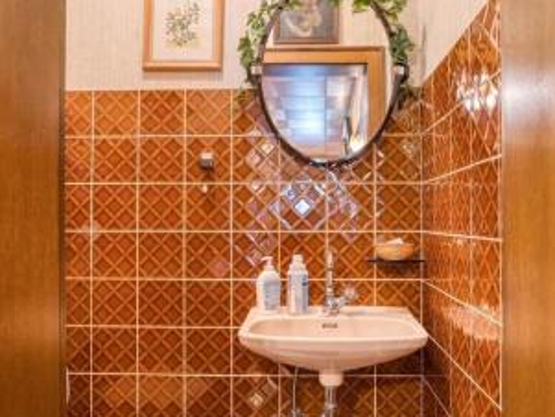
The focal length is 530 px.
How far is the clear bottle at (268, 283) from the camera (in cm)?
181.2
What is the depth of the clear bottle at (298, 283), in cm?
179.8
